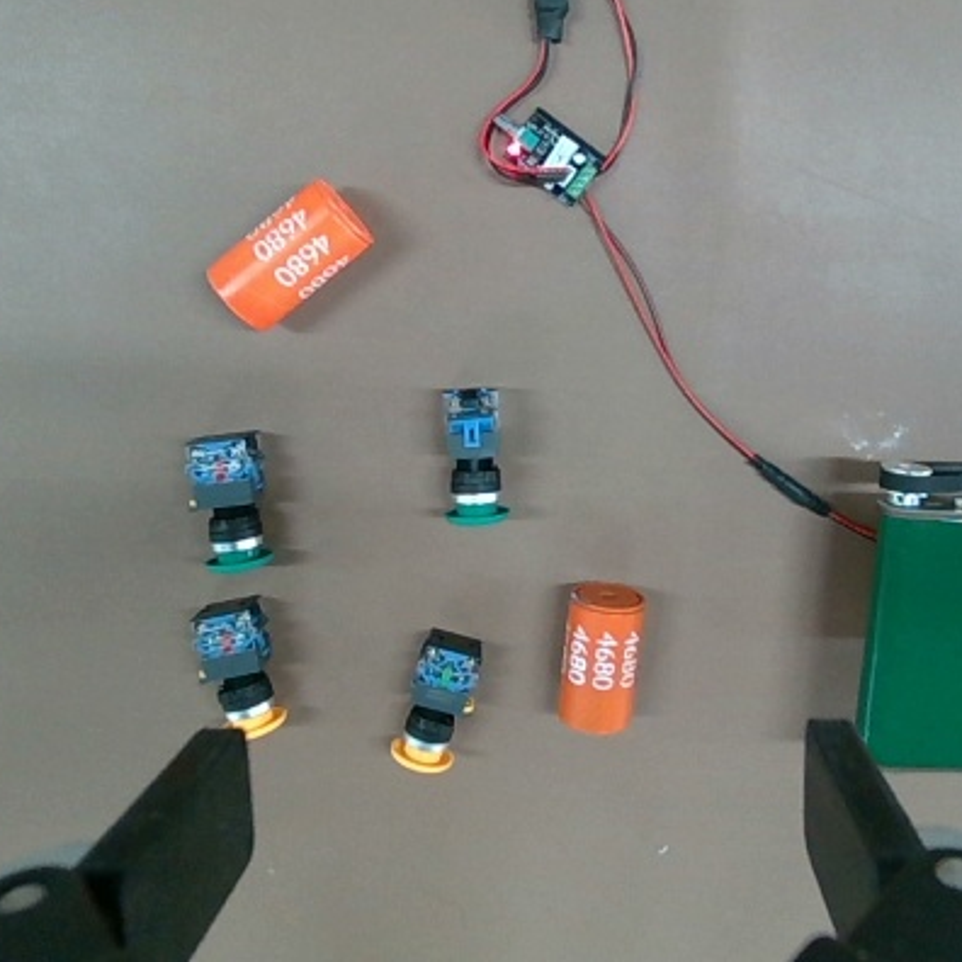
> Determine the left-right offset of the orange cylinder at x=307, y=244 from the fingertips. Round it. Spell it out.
fourteen centimetres to the left
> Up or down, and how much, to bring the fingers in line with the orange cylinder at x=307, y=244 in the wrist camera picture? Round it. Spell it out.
eleven centimetres up
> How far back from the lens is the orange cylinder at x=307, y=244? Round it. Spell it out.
fifty centimetres
